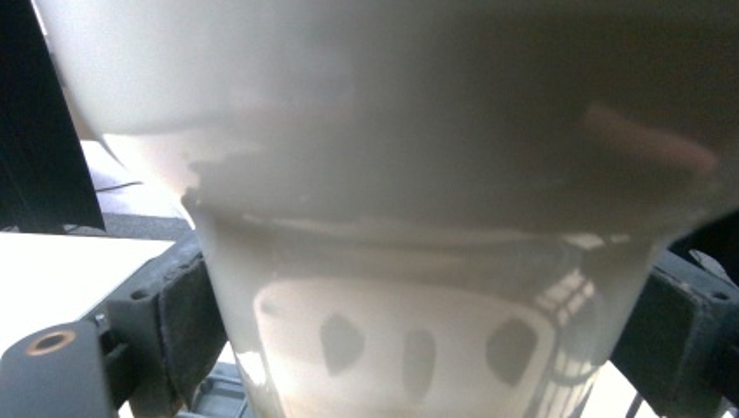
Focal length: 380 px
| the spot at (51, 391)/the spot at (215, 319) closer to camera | the spot at (51, 391) |
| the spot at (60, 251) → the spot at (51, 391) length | 404 millimeters |
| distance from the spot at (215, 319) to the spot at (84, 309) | 293 millimeters |
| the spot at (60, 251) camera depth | 364 millimeters |
